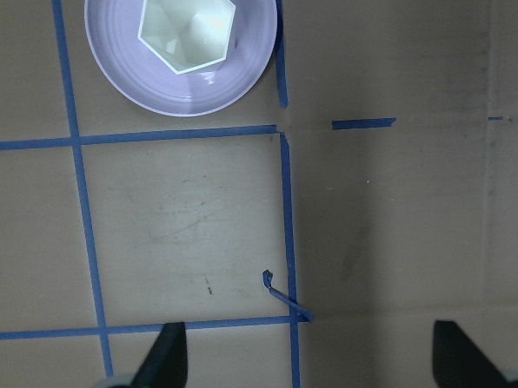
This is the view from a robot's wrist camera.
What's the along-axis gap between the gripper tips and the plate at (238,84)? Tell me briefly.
About 0.298 m along the axis.
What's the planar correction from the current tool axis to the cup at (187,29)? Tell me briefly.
Needs 0.115 m left and 0.194 m up to point at the cup at (187,29).
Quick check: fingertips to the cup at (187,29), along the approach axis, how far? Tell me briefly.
0.301 m or so.
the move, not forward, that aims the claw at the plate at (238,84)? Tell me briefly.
Shift it 0.059 m left and 0.133 m up.
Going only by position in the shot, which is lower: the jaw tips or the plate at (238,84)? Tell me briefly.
In the shot, the jaw tips appear lower than the plate at (238,84).
